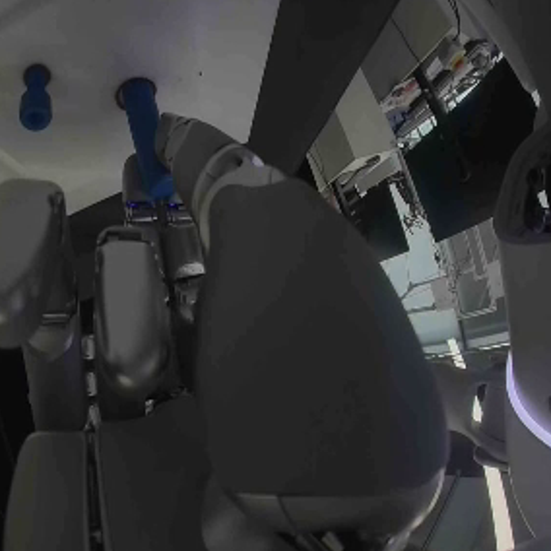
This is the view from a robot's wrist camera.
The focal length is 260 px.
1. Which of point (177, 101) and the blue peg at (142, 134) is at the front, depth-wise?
the blue peg at (142, 134)
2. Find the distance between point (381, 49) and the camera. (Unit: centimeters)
about 82 cm
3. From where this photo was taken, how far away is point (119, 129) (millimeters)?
about 125 mm
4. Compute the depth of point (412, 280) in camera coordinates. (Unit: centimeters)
about 355 cm
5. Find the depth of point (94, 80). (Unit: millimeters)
about 86 mm
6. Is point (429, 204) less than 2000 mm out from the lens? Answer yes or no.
yes
